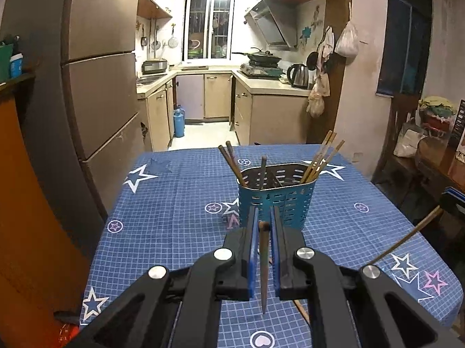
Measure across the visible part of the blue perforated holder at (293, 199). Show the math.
Real size: about 13.7 cm
Edges: (238, 193), (311, 197)
Apparent size = sqrt((311 - 238)^2 + (197 - 193)^2) = 73 px
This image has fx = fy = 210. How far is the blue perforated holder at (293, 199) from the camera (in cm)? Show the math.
Depth = focal length * real size / apparent size = 210 * 13.7 / 73 = 39.4 cm
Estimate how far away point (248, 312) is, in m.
0.279
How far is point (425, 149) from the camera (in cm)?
95.0
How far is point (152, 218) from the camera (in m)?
0.440
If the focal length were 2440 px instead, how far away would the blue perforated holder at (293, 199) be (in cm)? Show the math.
Depth = focal length * real size / apparent size = 2440 * 13.7 / 73 = 457.9 cm
